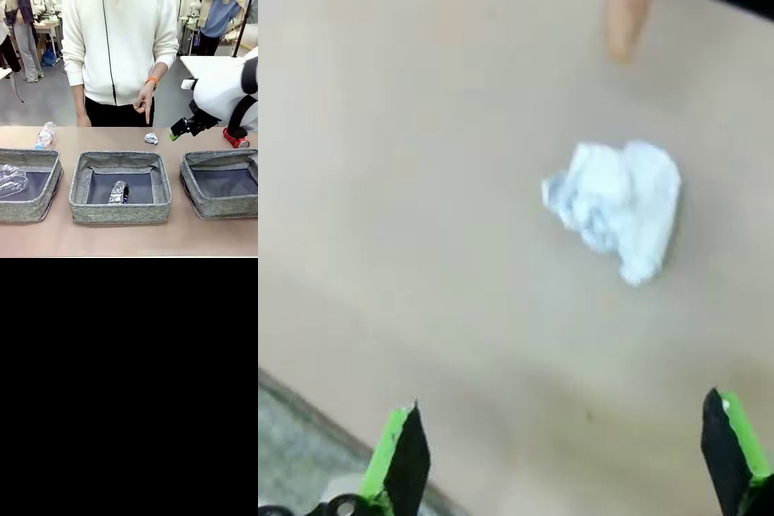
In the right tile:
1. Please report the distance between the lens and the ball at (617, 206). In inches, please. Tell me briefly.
Roughly 7.7 inches from the viewpoint.
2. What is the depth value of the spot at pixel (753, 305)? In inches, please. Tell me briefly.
The depth is 8.1 inches.
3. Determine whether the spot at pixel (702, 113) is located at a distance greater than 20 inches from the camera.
nope
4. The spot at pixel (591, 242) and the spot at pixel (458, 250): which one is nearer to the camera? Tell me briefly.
I'd say the spot at pixel (591, 242).
